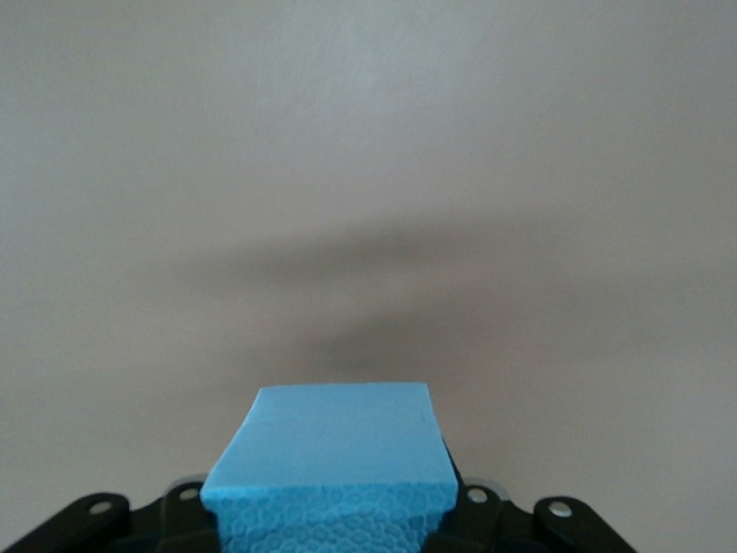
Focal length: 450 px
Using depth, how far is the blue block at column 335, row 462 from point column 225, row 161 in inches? Roughly 8.4 inches
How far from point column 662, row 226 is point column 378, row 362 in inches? Roughly 8.4 inches
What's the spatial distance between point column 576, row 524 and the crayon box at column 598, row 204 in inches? I don't see the crayon box anywhere in the frame.
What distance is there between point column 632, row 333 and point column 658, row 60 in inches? Roughly 7.0 inches
